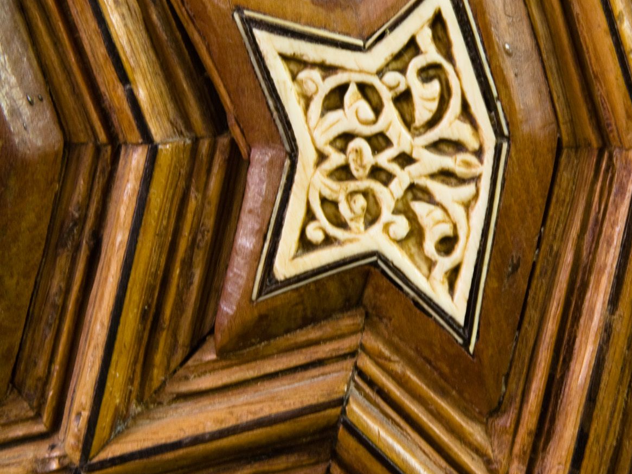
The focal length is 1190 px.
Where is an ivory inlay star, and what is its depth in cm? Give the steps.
Position in the image: (387, 152)
Endpoints: (367, 41), (461, 340)
Apparent span = √((461 - 367)² + (340 - 41)²) = 313 px
True span ≈ 6.2 cm
Depth = focal length · true span / apparent span = 1190 · 6.2 / 313 = 23.6 cm
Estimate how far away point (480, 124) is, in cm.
23.3
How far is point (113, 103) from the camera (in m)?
0.226
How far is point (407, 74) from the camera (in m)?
0.234
